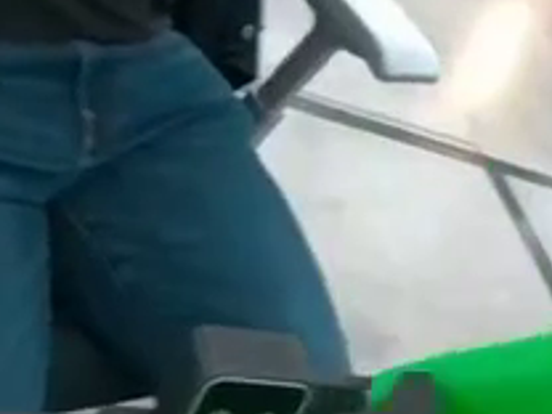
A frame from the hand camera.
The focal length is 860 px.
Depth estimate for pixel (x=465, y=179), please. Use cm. About 200.4 centimetres.
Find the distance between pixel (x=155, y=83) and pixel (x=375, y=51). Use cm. About 19.3 centimetres.
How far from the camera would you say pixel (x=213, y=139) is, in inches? About 29.7 inches.
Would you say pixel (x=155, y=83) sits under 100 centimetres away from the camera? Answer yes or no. Yes.
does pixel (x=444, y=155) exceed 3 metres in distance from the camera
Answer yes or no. No.
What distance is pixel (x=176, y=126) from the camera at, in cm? About 73.9 centimetres.
